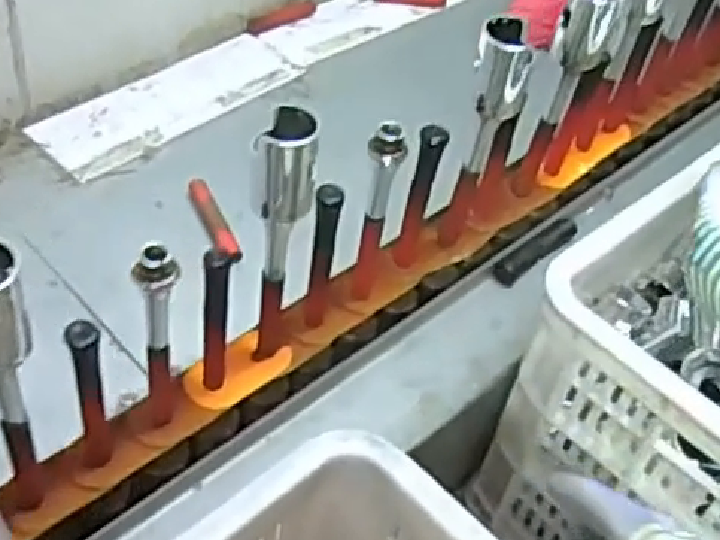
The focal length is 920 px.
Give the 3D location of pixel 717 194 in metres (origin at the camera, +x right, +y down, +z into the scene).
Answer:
(0.246, -0.053, 0.651)

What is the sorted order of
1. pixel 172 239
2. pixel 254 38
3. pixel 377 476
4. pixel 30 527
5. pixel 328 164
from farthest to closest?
1. pixel 254 38
2. pixel 328 164
3. pixel 172 239
4. pixel 30 527
5. pixel 377 476

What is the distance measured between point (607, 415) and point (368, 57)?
20.19 inches

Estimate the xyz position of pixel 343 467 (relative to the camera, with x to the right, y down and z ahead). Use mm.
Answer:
(-10, 116, 545)

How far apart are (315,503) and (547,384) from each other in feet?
0.74

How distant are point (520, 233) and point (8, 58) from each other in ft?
1.70

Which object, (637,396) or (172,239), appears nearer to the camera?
(637,396)

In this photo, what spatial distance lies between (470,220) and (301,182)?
0.29 meters

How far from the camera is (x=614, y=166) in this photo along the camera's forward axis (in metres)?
0.99

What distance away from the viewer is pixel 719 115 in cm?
107.6

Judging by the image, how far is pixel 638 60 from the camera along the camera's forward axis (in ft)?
2.99

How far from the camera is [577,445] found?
2.345ft

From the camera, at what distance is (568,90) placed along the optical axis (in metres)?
0.80

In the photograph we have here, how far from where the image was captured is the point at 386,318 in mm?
803

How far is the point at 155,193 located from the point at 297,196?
30.3 cm

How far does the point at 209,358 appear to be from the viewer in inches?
26.23

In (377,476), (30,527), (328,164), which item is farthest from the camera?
(328,164)

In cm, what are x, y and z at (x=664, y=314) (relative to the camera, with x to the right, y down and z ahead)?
(24.9, 3.6, 77.8)

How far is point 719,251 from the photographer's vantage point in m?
0.62

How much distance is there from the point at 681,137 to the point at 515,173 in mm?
282

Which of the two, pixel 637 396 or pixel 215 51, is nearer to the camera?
pixel 637 396

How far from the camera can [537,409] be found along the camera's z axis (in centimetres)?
73.3

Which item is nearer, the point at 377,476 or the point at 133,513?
the point at 377,476
